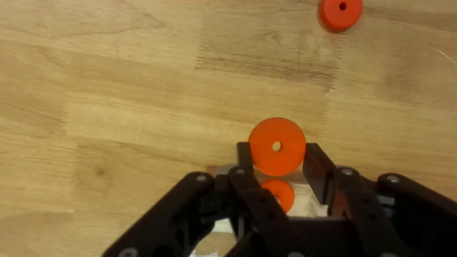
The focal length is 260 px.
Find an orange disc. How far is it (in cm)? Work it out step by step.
Location: (276, 161)
Edges: (272, 118), (284, 175)
Size in pixels = √((284 − 272)² + (175 − 118)²) = 58 px
True size ≈ 3.6 cm
Depth = focal length × true size ÷ size in pixels = 260 × 3.6 ÷ 58 = 16.1 cm
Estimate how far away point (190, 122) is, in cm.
24.9
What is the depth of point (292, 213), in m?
0.260
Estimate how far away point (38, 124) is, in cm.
24.0
